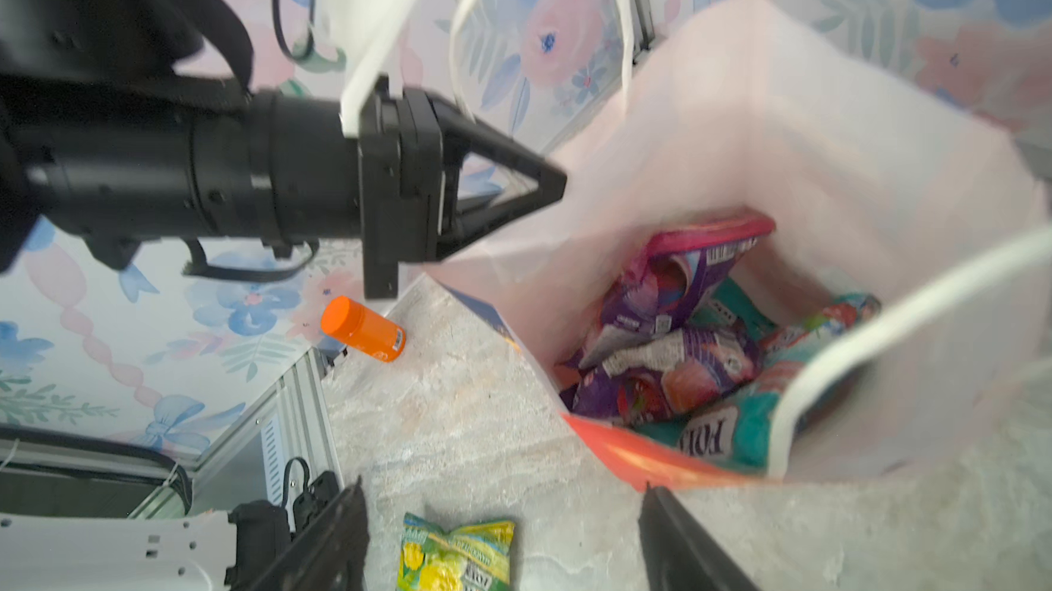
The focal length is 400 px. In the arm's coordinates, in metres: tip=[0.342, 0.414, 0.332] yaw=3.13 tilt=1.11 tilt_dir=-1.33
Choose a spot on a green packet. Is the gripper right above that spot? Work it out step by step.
Green packet: pixel (454, 575)
Where the gripper would land: (672, 545)
Error right in the picture ≈ -0.191 m
Error up in the picture ≈ -0.019 m
Picture right, in the arm's axes = (cos(yaw), sin(yaw)) = (cos(3.13), sin(3.13)) = (-1.000, 0.012)
Picture up, in the arm's axes = (-sin(yaw), cos(yaw)) = (-0.012, -1.000)
Move = error right · picture right + error up · picture up = -0.191 · (-1.000, 0.012) + (-0.019) · (-0.012, -1.000) = (0.191, 0.017) m
New position = tip + move = (0.342, 0.414) + (0.191, 0.017) = (0.533, 0.431) m
Length of the move = √(0.191² + 0.017²) = 0.192 m
Lined up (within 0.02 m)? 0.192 ≥ 0.02, so no
